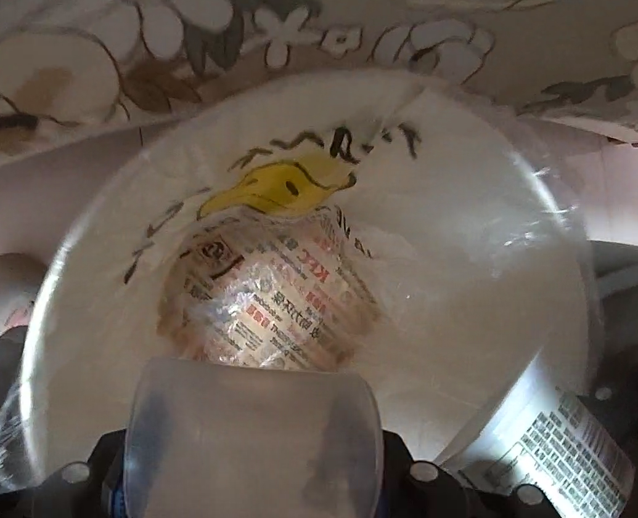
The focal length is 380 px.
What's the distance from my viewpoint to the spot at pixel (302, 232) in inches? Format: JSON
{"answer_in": 14.5}

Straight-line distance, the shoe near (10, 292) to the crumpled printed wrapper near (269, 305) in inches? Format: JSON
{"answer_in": 10.6}

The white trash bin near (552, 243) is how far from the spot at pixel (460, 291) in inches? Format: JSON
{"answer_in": 3.5}

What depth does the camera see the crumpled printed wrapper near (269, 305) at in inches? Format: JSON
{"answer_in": 14.9}

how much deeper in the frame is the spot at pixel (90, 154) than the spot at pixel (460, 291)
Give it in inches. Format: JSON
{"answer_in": 3.6}

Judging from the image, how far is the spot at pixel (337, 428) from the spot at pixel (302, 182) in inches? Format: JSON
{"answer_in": 6.2}

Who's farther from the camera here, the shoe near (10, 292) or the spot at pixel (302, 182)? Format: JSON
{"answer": "shoe near (10, 292)"}

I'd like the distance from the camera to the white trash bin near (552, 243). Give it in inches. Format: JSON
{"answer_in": 5.6}

